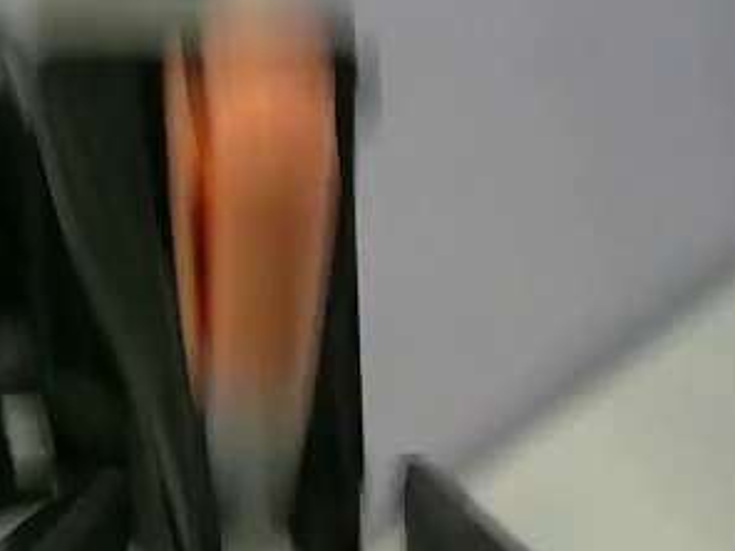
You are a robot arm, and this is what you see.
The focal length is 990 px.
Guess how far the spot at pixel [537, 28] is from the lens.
0.69 meters
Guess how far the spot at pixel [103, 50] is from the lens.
0.19 meters
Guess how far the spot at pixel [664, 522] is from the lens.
0.59 meters
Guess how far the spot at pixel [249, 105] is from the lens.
0.11 meters
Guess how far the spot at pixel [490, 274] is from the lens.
0.72 meters
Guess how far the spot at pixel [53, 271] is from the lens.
0.20 meters
